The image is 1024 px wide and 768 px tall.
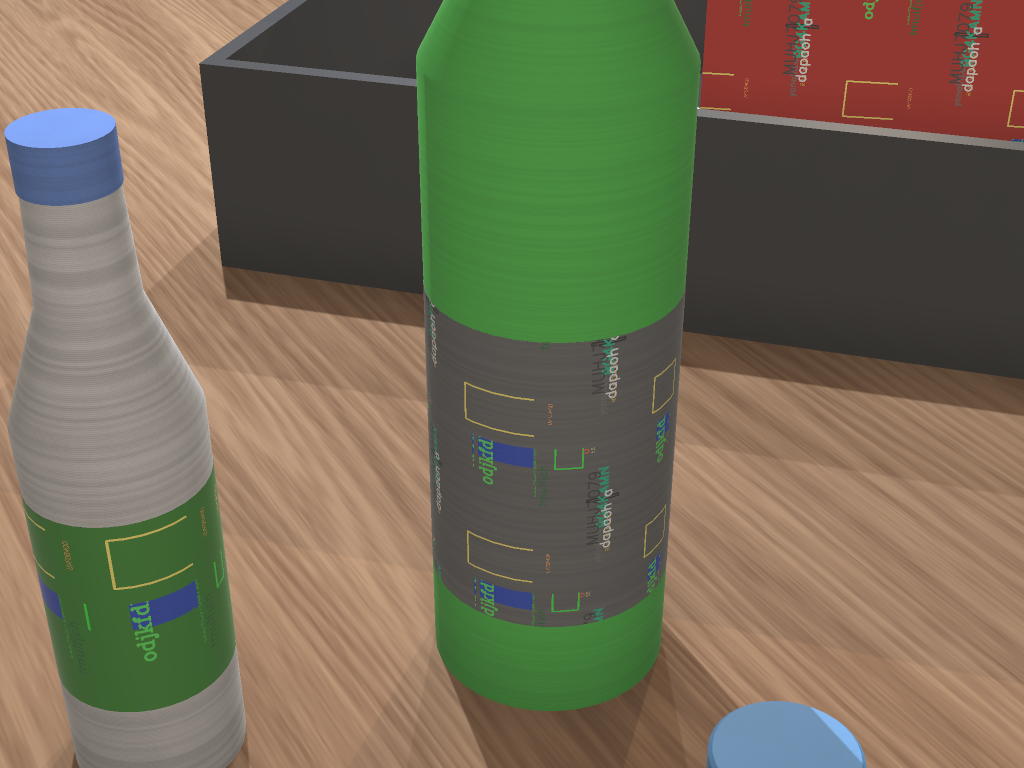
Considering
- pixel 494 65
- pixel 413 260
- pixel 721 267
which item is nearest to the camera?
pixel 494 65

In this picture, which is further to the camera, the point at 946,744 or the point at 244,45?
the point at 244,45

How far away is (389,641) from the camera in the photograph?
577mm

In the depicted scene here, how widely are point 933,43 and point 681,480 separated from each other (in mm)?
445

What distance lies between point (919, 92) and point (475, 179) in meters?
0.625

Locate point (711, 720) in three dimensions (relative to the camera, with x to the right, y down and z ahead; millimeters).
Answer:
(72, 122, 540)

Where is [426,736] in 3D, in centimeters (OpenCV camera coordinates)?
(-3.1, 12.6, 53.3)

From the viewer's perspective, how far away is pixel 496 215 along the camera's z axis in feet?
1.462

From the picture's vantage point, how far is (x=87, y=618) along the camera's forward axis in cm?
46.8

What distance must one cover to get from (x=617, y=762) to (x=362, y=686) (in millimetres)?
100

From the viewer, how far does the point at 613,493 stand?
0.499 meters

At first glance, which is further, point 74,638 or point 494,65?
point 74,638

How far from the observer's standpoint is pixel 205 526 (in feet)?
1.550

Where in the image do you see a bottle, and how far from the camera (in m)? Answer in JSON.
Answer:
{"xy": [116, 471], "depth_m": 0.439}

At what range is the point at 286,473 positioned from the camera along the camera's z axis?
0.674m

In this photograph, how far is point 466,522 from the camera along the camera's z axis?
514mm

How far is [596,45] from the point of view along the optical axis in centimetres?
42.4

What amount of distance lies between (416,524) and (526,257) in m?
0.220
